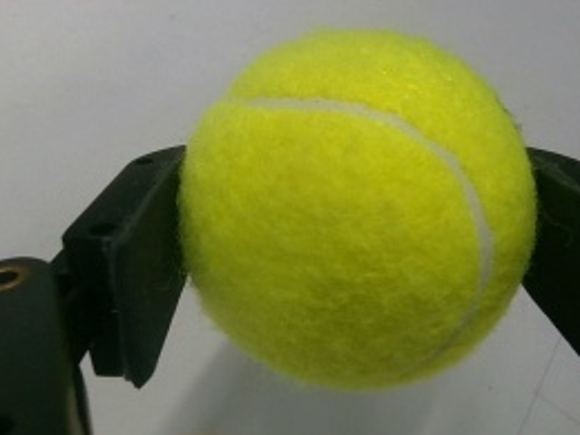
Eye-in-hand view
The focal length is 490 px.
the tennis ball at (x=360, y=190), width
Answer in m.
About 0.066 m
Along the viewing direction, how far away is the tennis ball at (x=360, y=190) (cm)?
About 7.8 cm
